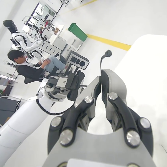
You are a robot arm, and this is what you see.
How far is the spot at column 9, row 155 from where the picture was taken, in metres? 0.344 metres
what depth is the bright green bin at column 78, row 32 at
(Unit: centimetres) 228.7 centimetres
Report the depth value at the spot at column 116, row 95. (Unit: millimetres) 83 millimetres
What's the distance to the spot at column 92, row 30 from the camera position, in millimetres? 2311 millimetres
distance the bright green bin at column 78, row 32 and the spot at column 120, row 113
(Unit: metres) 2.622 metres
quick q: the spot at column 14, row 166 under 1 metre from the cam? nope
